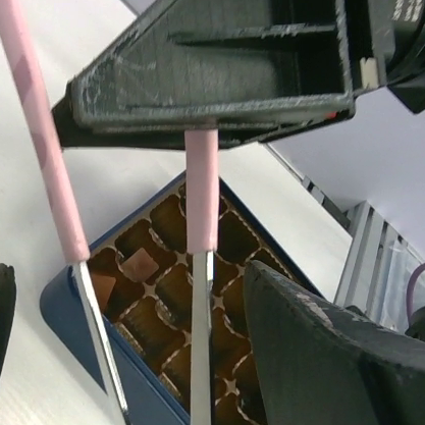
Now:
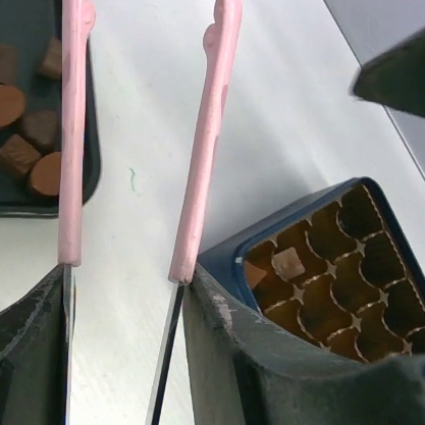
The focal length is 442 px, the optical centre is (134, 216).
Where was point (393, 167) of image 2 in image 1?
[241, 152]
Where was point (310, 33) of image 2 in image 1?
hidden
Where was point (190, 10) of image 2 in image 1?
[0, 53]
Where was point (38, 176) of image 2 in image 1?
out of view
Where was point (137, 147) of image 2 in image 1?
out of view
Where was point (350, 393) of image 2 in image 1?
on the gripper
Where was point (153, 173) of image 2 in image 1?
out of view
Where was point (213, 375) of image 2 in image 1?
on the gripper
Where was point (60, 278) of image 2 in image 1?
on the gripper
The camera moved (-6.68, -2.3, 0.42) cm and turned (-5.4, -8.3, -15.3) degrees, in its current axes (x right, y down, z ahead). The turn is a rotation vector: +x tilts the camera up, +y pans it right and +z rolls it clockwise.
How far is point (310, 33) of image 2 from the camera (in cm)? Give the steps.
Same point in image 1: hidden, so can't triangulate
Estimated depth ~ 48.3 cm
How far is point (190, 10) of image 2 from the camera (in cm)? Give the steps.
Same point in image 1: (0, 53)
Lens distortion: small
Without the rotation = (0, 53) rotated by (5.4, 8.3, 15.3) degrees = (116, -13)
Shift in x = 116 - 190 = -74 px
Pixels from centre = 116 - 134 = -18 px
Depth = (focal length * move right - pixels from centre * move ahead) / shift = (442 * (-6.68) - (-18) * 0.42) / (-74) = (-2952.56 - (-7.56)) / (-74) = -2945 / (-74) = 39.8 cm
